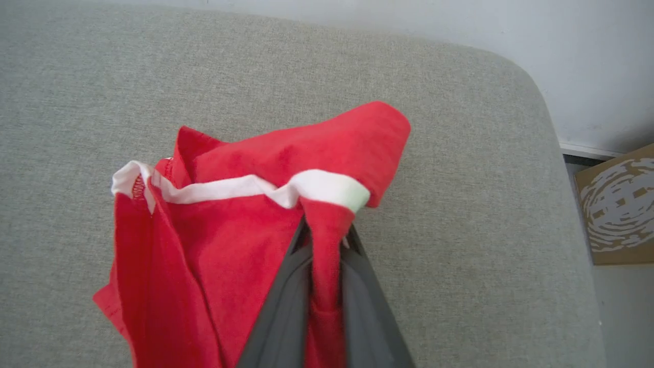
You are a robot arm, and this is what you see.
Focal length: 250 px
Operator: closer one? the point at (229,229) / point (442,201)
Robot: Between the point at (229,229) and point (442,201), the lens is nearest to the point at (229,229).
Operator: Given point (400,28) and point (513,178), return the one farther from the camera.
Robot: Of point (400,28) and point (513,178), the one with the larger depth is point (400,28).
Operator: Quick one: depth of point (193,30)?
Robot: The estimated depth of point (193,30) from the camera is 24.5 cm.
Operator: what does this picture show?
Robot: a gripper holding a piece of red fabric with a white stripe over a grey, cloth-covered surface.
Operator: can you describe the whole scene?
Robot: dark gripper fingers at the bottom are pinching a crumpled red cloth item with a white band across it. it's over a grey fabric surface with a rounded corner. a pale wall runs along the top, and a brown cardboard item with a white printed pattern is at the right edge.
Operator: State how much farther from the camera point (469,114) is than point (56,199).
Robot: Relative to the camera, point (469,114) is deeper than point (56,199) by 7.6 cm.
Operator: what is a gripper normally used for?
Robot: grabbing and holding things
